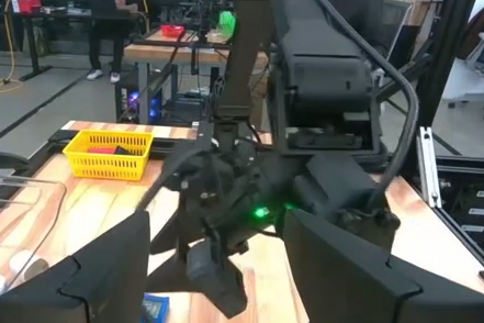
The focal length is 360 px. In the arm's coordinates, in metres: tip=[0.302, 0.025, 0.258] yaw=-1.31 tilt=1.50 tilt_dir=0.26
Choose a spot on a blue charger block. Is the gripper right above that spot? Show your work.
Blue charger block: pixel (155, 303)
Where the gripper would land: below the image
Offset right in the image ≈ -0.044 m
Offset up in the image ≈ 0.222 m
Image right, in the arm's axes = (cos(yaw), sin(yaw)) = (cos(-1.31), sin(-1.31)) = (0.258, -0.966)
Image up, in the arm's axes = (-sin(yaw), cos(yaw)) = (0.966, 0.258)
Move = offset right * image right + offset up * image up = -0.044 * (0.258, -0.966) + 0.222 * (0.966, 0.258) = (0.203, 0.100) m
Goal = tip + move = (0.302, 0.025) + (0.203, 0.100) = (0.505, 0.125) m
Length of the move = sqrt(0.203^2 + 0.100^2) = 0.226 m
Lined up (within 0.02 m)? 0.226 >= 0.02, so no
